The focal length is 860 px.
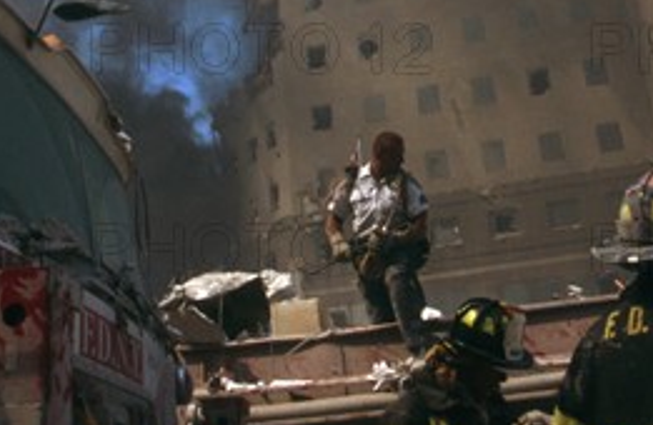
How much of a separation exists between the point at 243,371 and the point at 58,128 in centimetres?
413

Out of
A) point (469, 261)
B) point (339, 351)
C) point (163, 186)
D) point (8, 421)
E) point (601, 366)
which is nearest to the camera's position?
point (8, 421)

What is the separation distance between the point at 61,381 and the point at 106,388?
83cm

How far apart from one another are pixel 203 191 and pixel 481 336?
166 ft

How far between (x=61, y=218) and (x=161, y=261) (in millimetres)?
44556

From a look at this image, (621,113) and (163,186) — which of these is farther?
(163,186)

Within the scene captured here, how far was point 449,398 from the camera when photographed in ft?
11.2

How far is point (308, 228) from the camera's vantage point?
1639 inches

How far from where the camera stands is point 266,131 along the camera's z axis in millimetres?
47525

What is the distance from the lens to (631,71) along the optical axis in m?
42.0

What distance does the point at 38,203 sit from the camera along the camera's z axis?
11.2 ft

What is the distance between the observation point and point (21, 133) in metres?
3.42

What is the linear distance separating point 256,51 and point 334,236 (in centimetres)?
4370

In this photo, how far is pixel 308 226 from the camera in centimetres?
4169

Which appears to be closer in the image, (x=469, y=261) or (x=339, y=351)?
(x=339, y=351)

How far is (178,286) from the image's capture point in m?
8.18

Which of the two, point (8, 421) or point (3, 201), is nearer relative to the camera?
point (8, 421)

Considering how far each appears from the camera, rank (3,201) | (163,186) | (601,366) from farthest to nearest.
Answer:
(163,186) > (3,201) > (601,366)

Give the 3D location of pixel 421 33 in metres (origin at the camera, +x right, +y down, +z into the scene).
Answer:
(5.07, -9.56, 44.99)

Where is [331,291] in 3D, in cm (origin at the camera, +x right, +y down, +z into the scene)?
(23, 344, 3933)

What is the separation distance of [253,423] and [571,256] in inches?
1356

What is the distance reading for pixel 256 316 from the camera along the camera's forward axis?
802 cm

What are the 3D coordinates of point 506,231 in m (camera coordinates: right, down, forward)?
(8.52, 0.81, 40.96)
